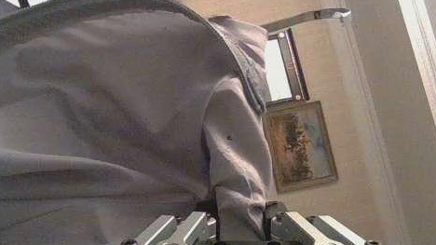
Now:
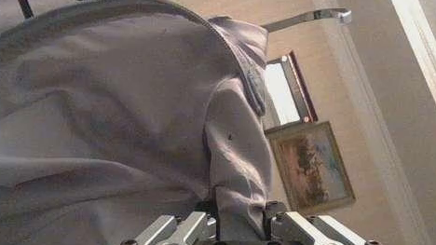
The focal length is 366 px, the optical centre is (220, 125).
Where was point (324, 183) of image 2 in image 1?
[310, 160]
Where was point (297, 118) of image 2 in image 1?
[289, 95]
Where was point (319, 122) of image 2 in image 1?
[310, 101]
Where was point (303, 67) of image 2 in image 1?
[299, 45]
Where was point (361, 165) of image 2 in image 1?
[348, 146]
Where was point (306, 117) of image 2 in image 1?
[297, 95]
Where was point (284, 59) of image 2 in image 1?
[281, 35]
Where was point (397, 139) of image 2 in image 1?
[384, 123]
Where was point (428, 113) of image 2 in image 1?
[417, 99]
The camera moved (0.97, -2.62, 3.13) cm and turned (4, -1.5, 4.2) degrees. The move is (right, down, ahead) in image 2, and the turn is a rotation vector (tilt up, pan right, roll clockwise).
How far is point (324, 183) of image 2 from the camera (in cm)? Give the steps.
In image 1: (310, 160)
Lens distortion: small
With the camera's turn undone = (310, 160) rotated by (-4, 1.5, -4.2) degrees = (324, 179)
Parallax in y = 179 − 183 = -4 px, too small to triangulate
Depth ≈ 356.8 cm
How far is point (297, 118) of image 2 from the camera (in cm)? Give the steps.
In image 1: (289, 95)
Lens distortion: small
With the camera's turn undone = (289, 95) rotated by (-4, 1.5, -4.2) degrees = (297, 115)
Parallax in y = 115 − 118 = -3 px, too small to triangulate
Depth ≈ 363.8 cm
